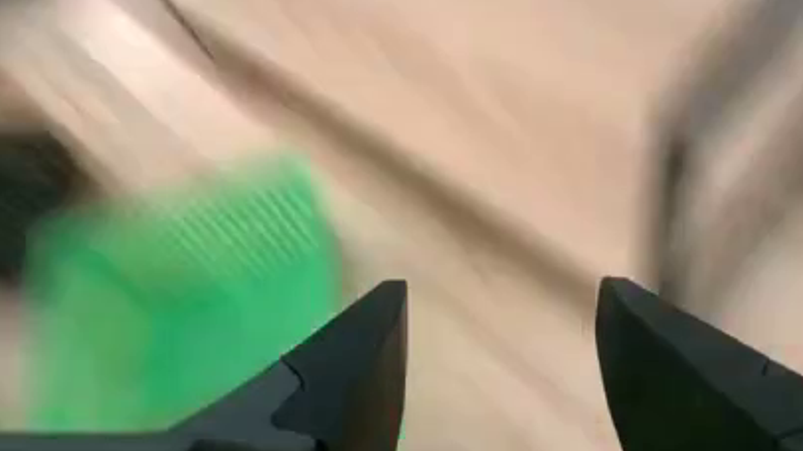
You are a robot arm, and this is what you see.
Tell me how far into the scene the green basket at (184,281) sits, measured from the camera.
1: 0.360 m 2: 0.985 m 3: 0.595 m 4: 0.217 m
1
right shift needed to reach the green basket at (184,281)?
1: Yes 2: No
2
